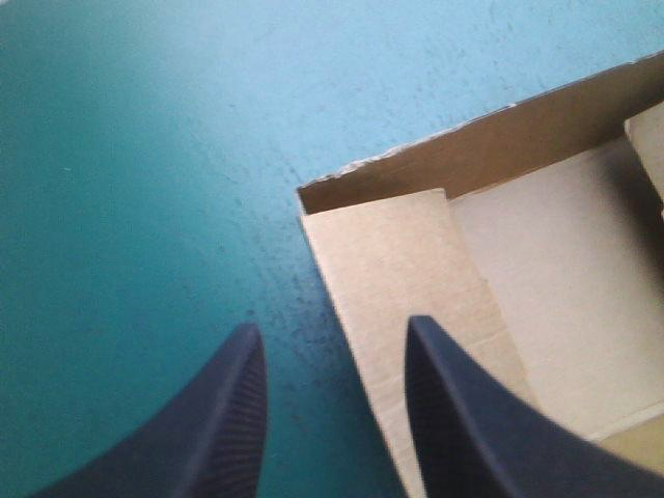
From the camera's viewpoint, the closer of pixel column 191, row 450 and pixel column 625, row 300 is pixel column 191, row 450.
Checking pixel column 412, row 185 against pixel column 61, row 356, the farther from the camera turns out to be pixel column 61, row 356.
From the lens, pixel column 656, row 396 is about 0.327 m away.
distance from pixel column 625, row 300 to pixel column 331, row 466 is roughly 0.221 m
